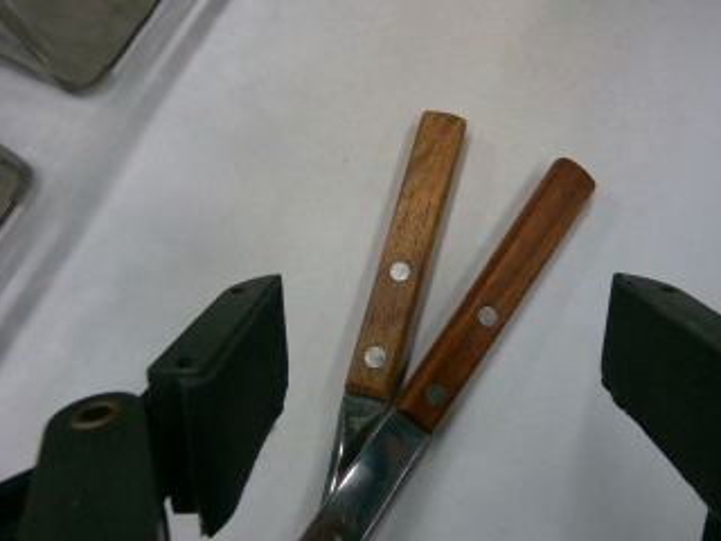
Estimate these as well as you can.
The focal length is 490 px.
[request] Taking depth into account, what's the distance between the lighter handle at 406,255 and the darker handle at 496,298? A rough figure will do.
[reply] around 3cm
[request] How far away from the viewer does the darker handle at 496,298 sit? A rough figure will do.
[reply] around 14cm
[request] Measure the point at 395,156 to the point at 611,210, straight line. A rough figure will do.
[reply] around 8cm
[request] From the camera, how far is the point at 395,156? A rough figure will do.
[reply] around 17cm
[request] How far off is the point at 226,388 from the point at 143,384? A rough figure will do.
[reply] around 9cm
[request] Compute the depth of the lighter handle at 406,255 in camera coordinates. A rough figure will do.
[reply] around 15cm
